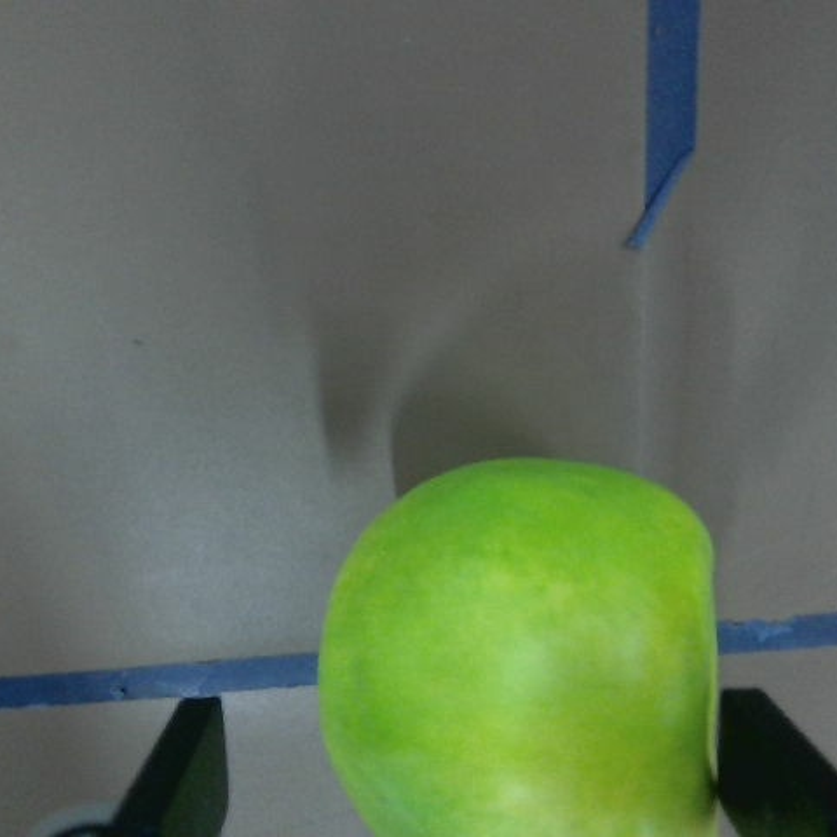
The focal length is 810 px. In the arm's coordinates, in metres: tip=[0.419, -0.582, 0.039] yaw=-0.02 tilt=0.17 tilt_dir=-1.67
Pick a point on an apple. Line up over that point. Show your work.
Apple: at (517, 666)
Spot straight below the gripper: (466, 710)
Gap right in the image ≈ 0.006 m
Gap up in the image ≈ 0.026 m
Image right, in the arm's axes = (cos(yaw), sin(yaw)) = (cos(-0.02), sin(-0.02)) = (1.000, -0.020)
Image up, in the arm's axes = (-sin(yaw), cos(yaw)) = (0.020, 1.000)
Move = gap right × image right + gap up × image up = 0.006 × (1.000, -0.020) + 0.026 × (0.020, 1.000) = (0.007, 0.026) m
New position = tip + move = (0.419, -0.582) + (0.007, 0.026) = (0.426, -0.556) m
Length of the move = √(0.007² + 0.026²) = 0.027 m
Lined up already (within 0.02 m)? 0.027 ≥ 0.02, so no
